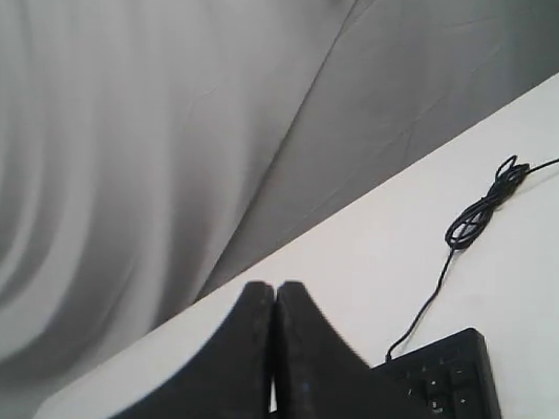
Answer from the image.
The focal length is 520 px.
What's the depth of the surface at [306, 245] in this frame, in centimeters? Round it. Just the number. 70
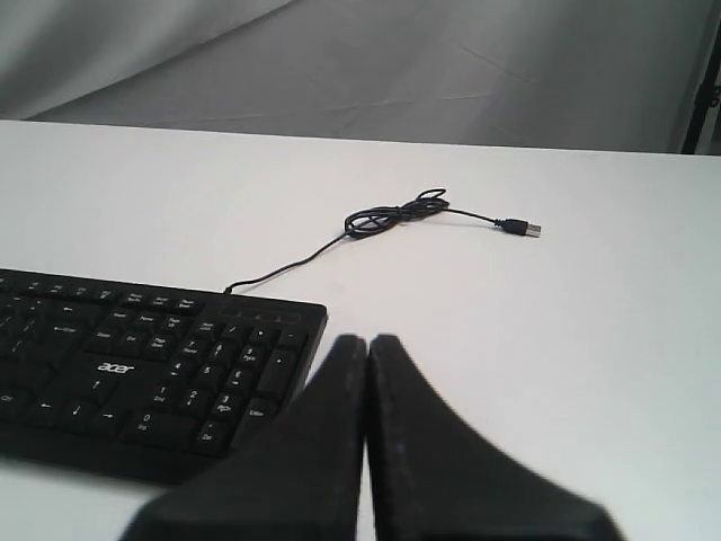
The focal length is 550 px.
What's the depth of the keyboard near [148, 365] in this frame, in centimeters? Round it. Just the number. 31
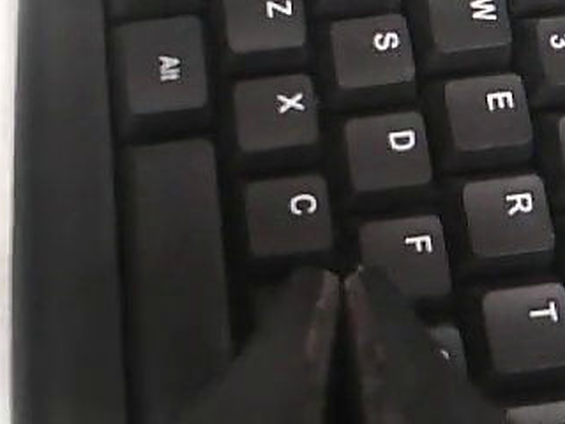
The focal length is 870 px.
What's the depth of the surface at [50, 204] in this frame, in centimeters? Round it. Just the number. 16
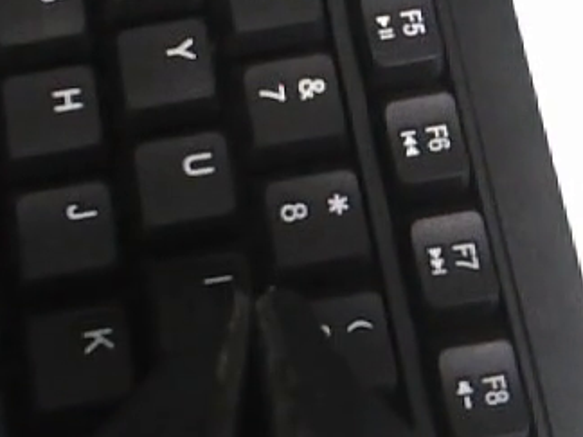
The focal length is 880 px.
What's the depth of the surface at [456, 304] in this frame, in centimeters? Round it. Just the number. 13
